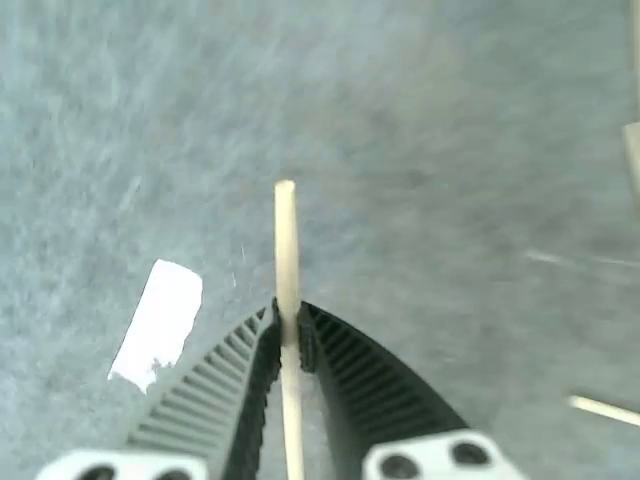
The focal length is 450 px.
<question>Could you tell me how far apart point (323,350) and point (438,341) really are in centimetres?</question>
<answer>12.9 cm.</answer>
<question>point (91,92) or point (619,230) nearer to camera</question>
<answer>Point (91,92).</answer>
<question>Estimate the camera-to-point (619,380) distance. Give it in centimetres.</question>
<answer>22.5 cm.</answer>
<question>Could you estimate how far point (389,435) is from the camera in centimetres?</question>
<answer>8.0 cm.</answer>
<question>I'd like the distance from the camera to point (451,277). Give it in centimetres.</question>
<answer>21.1 cm.</answer>
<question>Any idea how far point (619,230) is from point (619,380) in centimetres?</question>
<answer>7.6 cm.</answer>
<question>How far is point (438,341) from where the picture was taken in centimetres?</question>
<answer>21.8 cm.</answer>
